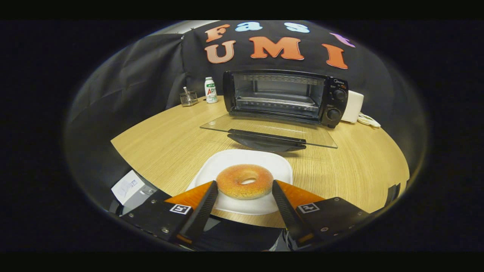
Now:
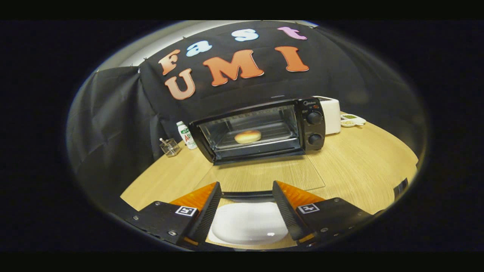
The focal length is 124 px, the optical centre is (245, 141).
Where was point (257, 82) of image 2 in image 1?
[294, 64]
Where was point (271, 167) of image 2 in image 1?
[285, 128]
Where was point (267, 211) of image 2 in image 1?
[272, 158]
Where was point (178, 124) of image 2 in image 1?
[207, 78]
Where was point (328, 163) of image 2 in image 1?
[338, 140]
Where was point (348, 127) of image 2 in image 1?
[363, 124]
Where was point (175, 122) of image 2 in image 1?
[201, 80]
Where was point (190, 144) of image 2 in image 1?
[210, 98]
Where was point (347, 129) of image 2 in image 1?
[362, 125]
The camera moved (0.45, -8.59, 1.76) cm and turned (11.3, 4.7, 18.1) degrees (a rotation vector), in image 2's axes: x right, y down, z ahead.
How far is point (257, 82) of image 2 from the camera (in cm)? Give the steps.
Same point in image 1: (294, 64)
Lens distortion: too large to triangulate
Depth ≈ 71.3 cm
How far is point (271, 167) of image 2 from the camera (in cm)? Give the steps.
Same point in image 1: (285, 128)
Lens distortion: too large to triangulate
Depth ≈ 31.9 cm
